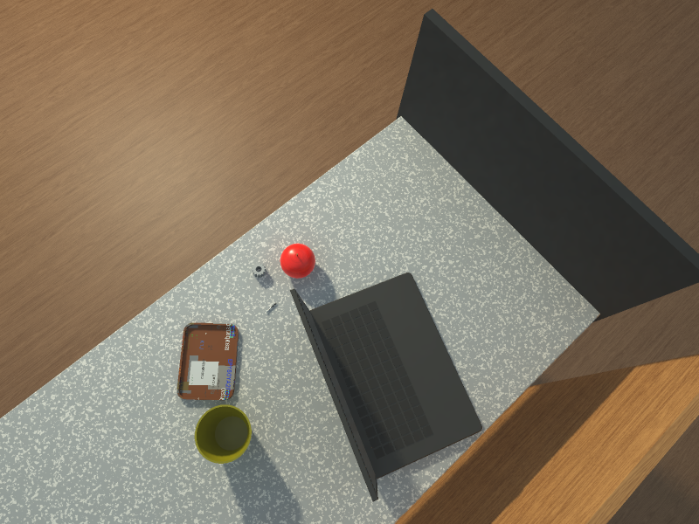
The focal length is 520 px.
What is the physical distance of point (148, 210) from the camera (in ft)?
6.286

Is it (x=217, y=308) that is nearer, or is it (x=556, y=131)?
(x=556, y=131)

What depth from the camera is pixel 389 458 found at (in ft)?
3.015

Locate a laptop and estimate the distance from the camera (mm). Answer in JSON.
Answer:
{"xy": [389, 376], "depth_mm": 961}

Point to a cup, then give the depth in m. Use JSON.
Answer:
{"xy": [223, 434], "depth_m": 0.921}

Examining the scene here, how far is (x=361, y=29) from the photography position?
7.300 ft

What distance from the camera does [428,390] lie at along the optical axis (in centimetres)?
95.9

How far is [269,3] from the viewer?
2.234 m

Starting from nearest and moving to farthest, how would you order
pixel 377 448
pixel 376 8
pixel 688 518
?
1. pixel 377 448
2. pixel 688 518
3. pixel 376 8

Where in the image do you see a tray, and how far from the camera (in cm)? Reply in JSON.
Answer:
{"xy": [208, 361], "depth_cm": 95.8}

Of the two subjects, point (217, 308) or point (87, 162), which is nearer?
point (217, 308)

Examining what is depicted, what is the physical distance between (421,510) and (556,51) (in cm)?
193.1

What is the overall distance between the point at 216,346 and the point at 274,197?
1.073m

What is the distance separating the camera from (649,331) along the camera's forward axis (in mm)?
1899

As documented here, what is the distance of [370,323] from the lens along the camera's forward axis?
99.0cm

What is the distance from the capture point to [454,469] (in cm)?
148.8

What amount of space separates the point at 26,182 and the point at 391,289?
62.91 inches

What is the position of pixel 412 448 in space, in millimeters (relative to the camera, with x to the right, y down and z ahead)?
(113, 332, 927)

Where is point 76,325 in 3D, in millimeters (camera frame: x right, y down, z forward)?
(-929, 216, 1773)

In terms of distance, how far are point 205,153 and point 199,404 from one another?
1291 mm
